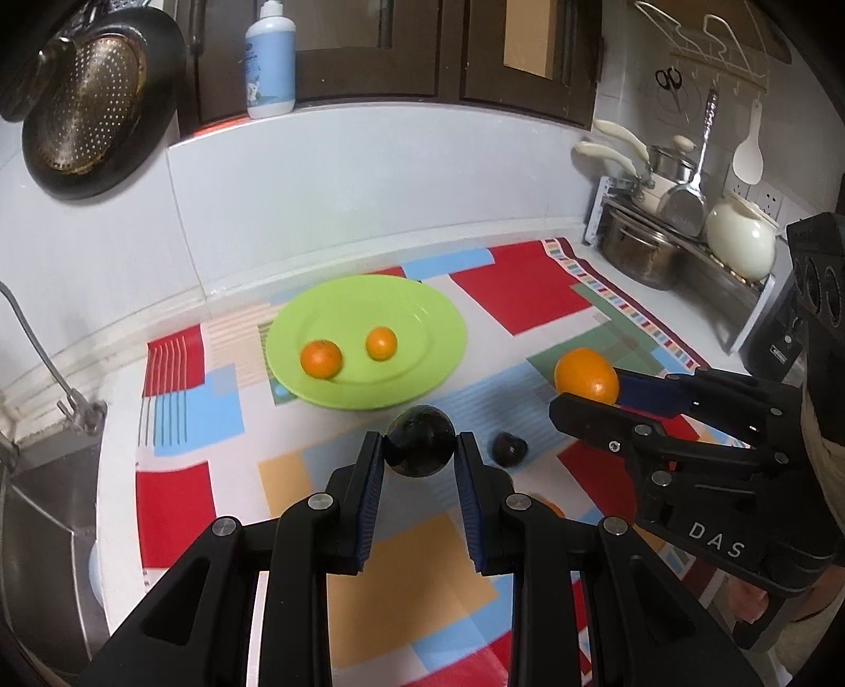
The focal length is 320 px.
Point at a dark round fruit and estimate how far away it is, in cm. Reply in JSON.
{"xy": [421, 437], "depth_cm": 10.8}
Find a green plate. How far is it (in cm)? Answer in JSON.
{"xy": [341, 311], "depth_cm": 38.6}
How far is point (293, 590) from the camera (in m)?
0.048
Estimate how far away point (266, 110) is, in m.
0.252
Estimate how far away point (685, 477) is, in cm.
7.1
